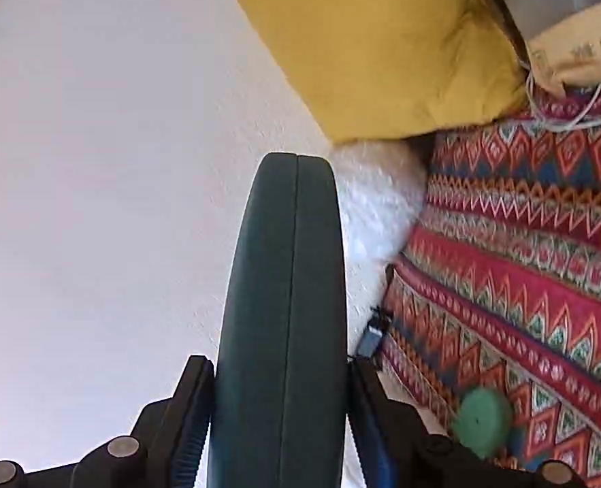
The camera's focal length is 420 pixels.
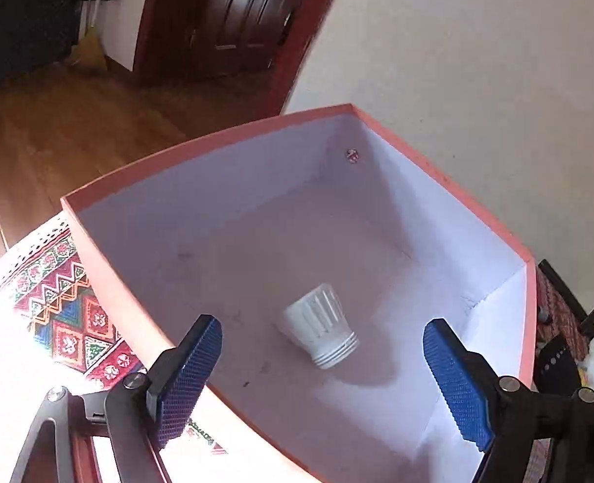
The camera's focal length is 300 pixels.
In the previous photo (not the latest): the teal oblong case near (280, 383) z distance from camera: 95 millimetres
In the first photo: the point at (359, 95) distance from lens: 461 millimetres
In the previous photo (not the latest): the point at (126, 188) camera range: 612 millimetres
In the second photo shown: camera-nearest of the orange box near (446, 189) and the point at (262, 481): The point at (262, 481)
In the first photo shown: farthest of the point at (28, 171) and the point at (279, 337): The point at (28, 171)
